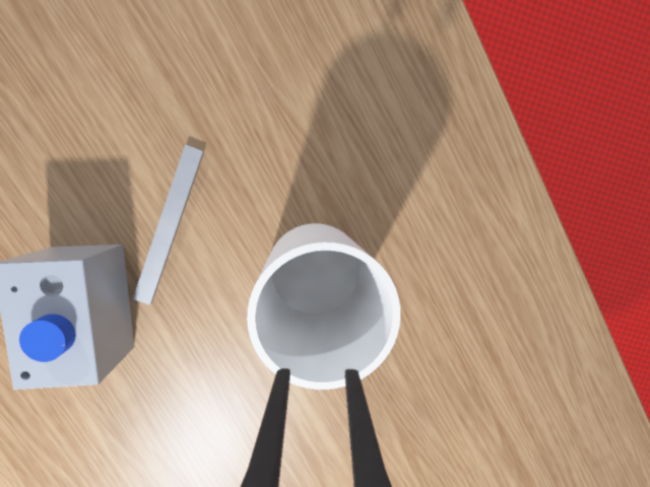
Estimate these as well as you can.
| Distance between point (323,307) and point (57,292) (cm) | 18 |
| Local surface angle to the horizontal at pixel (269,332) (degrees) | 89 |
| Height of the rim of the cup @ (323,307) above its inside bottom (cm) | 11 |
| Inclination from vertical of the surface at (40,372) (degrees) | 90 |
